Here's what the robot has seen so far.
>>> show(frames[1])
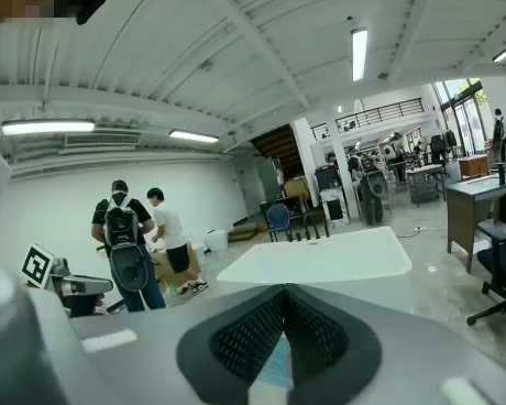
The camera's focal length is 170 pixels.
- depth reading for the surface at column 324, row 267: 1.05 m
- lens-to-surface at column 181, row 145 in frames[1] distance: 4.24 m
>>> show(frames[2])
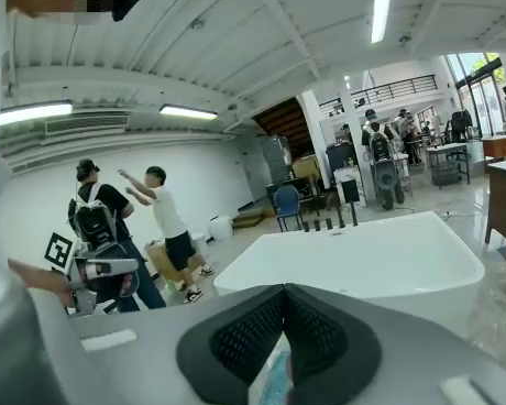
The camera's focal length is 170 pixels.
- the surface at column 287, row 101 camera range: 3.84 m
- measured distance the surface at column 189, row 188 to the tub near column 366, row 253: 3.95 m
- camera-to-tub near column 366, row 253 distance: 0.97 m
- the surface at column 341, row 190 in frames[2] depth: 2.80 m
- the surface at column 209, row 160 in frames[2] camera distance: 4.68 m
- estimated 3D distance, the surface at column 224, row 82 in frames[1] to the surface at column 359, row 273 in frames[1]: 2.91 m
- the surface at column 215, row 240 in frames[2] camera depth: 4.15 m
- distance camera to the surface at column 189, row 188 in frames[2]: 4.07 m
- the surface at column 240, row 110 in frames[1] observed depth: 3.32 m
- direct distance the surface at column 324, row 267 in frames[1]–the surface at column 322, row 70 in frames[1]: 3.07 m
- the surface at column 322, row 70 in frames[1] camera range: 2.25 m
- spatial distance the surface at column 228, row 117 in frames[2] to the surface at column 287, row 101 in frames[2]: 1.55 m
